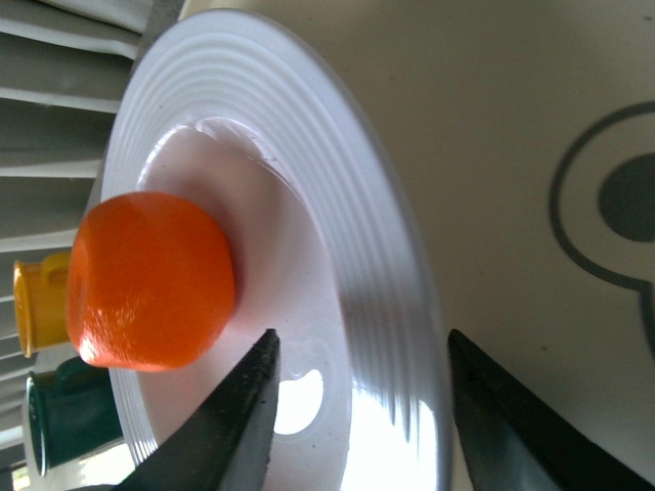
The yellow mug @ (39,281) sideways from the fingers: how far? left 0.220 metres
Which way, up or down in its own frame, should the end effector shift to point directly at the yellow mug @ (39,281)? down
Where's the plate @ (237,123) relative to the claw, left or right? left
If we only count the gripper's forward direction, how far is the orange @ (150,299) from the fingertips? 0.035 metres
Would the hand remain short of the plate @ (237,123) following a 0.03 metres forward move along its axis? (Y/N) Y
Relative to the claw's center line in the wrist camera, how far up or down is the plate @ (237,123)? up 0.040 metres
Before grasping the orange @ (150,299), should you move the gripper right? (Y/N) N
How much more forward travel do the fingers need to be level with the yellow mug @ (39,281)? 0.168 metres
